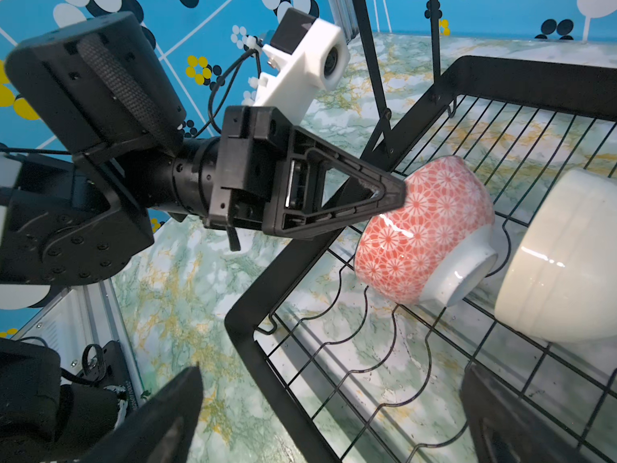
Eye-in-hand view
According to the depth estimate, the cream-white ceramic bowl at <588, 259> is 5.8 inches from the camera.
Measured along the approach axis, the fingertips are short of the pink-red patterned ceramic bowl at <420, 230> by 3.5 inches.
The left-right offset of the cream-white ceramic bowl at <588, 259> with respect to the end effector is 5.7 inches to the right.
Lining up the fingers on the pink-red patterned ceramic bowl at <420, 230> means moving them 2.3 inches to the right and 0.4 inches up.
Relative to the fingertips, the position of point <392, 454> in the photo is lower.
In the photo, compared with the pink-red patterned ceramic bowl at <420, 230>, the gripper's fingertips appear lower.
